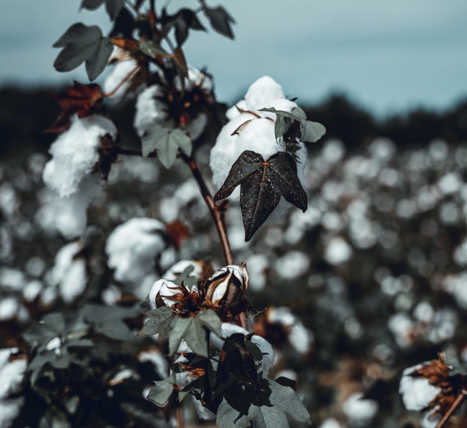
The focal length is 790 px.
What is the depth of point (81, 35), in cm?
66.1
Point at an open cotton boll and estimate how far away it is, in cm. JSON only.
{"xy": [251, 131], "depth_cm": 57.0}
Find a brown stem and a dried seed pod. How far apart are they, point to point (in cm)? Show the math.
Brown stem: at (211, 207), depth ≈ 66.4 cm
Dried seed pod: at (227, 286), depth ≈ 52.5 cm
Gap across the image ≈ 5.6 cm
Depth gap = 66.4 - 52.5 = 13.9 cm
Distance = √(gap across the image² + depth gap²) = √(5.6² + 13.9²) = 15.0 cm
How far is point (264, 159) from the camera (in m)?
0.561
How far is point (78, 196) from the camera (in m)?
0.684
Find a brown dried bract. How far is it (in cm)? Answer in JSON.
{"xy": [76, 104], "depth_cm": 65.9}
